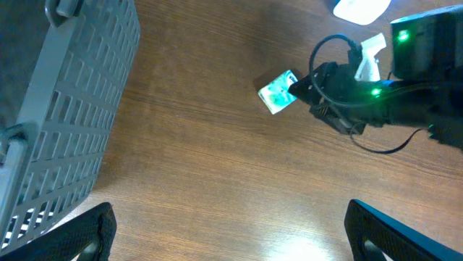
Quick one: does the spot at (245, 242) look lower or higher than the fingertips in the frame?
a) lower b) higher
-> a
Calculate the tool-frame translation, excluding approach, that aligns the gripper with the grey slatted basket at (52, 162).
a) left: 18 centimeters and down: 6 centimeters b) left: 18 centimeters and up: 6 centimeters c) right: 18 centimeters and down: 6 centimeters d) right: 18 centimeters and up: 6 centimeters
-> a
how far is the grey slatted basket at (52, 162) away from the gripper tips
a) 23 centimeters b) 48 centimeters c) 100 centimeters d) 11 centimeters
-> a
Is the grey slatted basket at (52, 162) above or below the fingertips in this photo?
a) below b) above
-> b
